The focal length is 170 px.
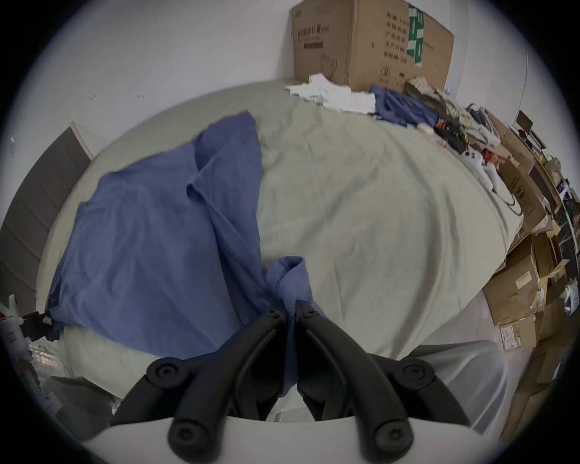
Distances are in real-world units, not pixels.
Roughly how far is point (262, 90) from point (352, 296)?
0.801 meters

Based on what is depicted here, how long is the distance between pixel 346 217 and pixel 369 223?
2.8 cm

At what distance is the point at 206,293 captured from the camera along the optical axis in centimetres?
14.4

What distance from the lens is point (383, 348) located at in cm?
11.3

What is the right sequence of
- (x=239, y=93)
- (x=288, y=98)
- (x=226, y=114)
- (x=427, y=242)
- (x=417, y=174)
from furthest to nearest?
(x=239, y=93), (x=288, y=98), (x=226, y=114), (x=417, y=174), (x=427, y=242)

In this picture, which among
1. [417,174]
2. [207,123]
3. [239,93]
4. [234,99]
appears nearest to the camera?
[417,174]

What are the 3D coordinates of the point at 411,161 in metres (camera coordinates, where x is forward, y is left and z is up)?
(0.253, -0.228, 0.134)

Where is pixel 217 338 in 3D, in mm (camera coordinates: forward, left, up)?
(124, 64, -93)

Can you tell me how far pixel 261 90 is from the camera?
551mm

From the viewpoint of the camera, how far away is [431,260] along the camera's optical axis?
0.152 meters

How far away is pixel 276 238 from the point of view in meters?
0.177

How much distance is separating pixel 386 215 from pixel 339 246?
79mm

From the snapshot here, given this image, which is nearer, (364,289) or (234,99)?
(364,289)

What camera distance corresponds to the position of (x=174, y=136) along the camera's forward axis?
1.153 ft

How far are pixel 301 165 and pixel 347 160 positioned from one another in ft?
0.250

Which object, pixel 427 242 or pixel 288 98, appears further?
pixel 288 98

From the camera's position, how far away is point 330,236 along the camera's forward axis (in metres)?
0.176

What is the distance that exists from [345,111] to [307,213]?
37.6cm

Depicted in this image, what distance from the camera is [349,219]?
0.611ft

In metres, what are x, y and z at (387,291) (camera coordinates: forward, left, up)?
(0.141, -0.092, -0.056)

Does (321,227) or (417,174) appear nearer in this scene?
(321,227)

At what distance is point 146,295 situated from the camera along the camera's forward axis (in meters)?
0.144

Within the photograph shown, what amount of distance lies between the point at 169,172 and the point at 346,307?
327 mm
